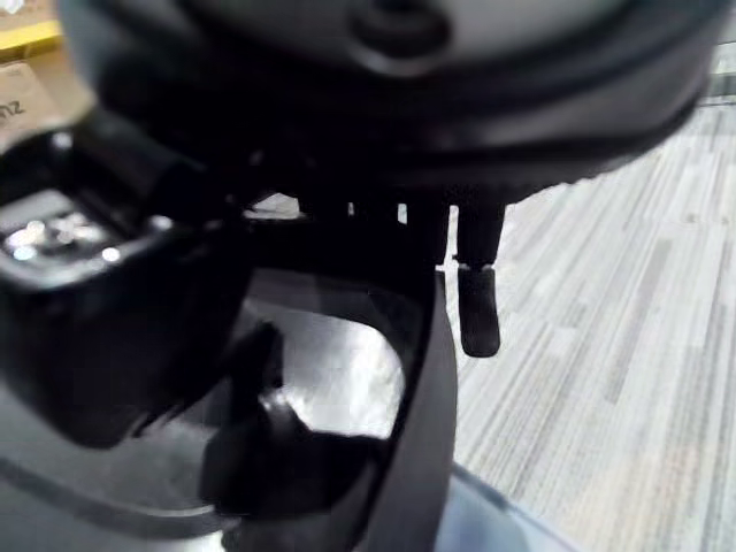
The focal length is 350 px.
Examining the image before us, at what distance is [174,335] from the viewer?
4.6 centimetres

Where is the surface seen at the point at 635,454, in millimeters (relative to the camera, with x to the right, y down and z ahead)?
(405, 270, 534)

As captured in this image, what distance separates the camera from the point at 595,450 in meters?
0.556

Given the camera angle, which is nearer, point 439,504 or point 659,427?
point 439,504

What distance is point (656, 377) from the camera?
0.615 m

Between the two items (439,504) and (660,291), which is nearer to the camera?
(439,504)

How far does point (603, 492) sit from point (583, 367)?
227mm

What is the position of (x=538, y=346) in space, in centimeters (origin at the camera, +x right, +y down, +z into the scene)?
(34.6, 13.9, 73.3)

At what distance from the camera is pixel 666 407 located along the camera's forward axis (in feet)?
1.881

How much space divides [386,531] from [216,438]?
0.177 feet

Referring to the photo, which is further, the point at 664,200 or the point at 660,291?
the point at 664,200

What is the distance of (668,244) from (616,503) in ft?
2.179

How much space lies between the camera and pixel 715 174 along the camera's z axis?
1014mm

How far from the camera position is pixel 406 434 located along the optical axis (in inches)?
2.83

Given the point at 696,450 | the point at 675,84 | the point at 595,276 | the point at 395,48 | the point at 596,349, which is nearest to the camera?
the point at 395,48

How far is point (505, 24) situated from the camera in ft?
0.249

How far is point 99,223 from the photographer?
0.159ft

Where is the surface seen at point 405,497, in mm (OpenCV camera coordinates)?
(6, 42, 68)

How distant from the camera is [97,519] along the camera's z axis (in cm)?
10.5

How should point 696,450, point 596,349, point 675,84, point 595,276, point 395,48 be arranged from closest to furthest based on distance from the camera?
point 395,48, point 675,84, point 696,450, point 596,349, point 595,276

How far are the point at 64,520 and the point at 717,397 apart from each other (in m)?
0.813

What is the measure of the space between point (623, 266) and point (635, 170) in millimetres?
523

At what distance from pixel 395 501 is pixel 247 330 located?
1.68 inches
